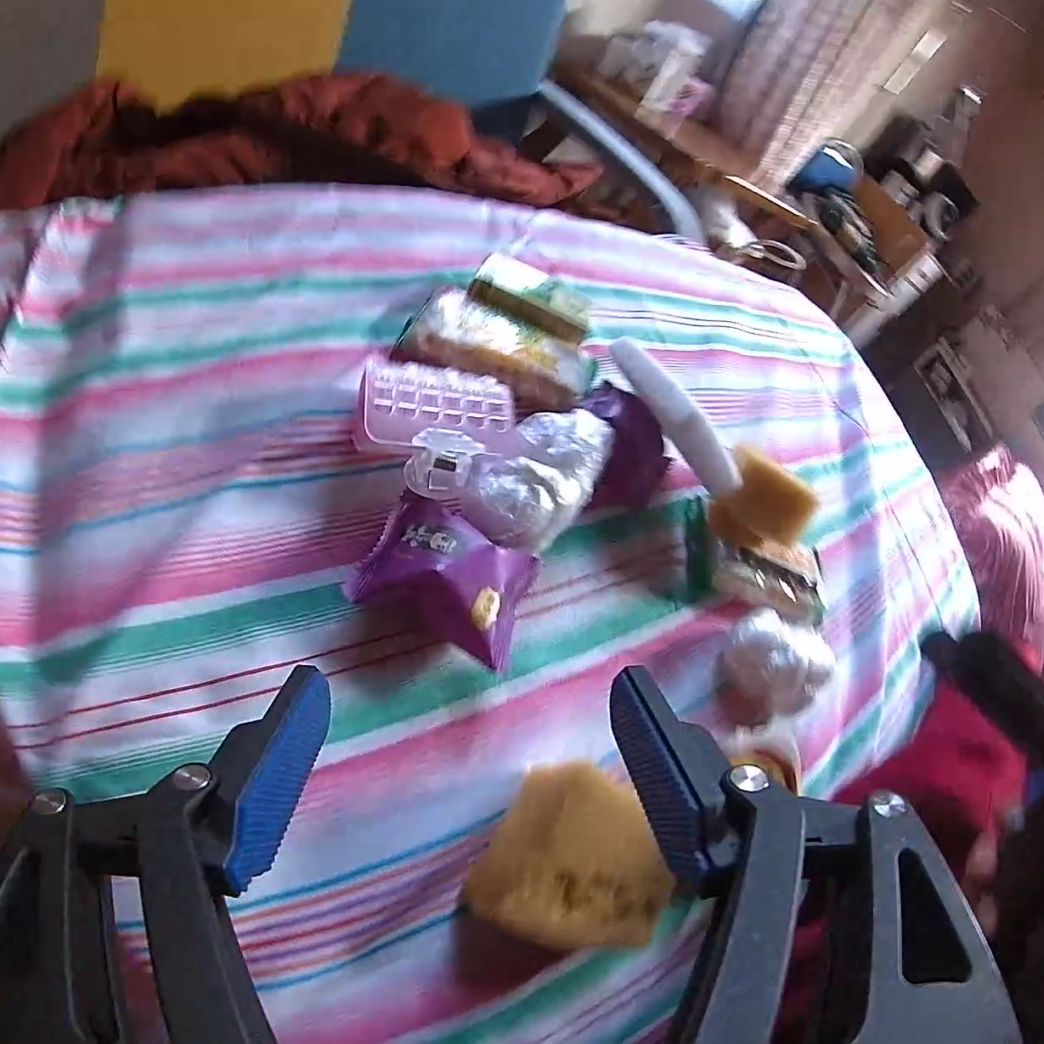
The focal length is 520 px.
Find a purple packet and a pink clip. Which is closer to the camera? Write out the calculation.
Purple packet: at (440, 580), depth ≈ 17.8 cm
Pink clip: at (435, 408), depth ≈ 20.9 cm
Compare the depths: 17.8 < 20.9
Closer: purple packet
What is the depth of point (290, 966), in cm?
12.1
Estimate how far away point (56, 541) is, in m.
0.162
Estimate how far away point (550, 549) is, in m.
0.237
